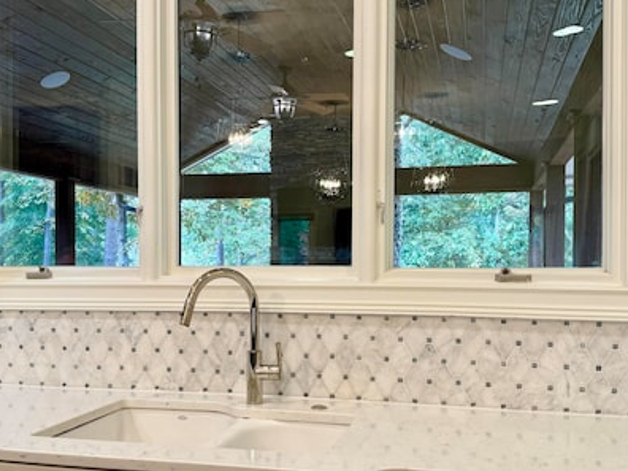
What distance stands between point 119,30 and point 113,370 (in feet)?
3.53

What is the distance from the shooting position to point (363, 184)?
1945mm

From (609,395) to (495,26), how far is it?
1044mm

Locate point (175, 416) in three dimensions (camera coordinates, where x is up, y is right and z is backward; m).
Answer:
(-0.52, -0.40, -1.91)

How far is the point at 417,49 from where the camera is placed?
1.97 meters

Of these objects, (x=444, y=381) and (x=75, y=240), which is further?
(x=75, y=240)

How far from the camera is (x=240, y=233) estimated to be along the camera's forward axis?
2.09m

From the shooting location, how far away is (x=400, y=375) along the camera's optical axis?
1879mm

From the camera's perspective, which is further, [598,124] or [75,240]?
[75,240]

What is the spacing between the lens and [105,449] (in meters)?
1.42

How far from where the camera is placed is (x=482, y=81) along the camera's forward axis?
6.32 feet

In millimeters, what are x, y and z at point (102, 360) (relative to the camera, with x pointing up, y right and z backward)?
(-390, -659, -2094)

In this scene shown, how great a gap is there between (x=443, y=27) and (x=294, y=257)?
2.57 ft

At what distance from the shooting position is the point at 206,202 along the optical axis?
212cm

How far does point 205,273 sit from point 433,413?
726 mm

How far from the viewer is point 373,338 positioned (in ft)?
6.25

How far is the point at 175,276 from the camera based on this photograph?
210 cm

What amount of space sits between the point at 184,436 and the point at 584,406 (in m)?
1.08

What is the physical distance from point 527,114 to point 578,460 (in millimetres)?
958

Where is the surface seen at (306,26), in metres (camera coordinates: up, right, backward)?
(0.62, -0.02, -2.06)
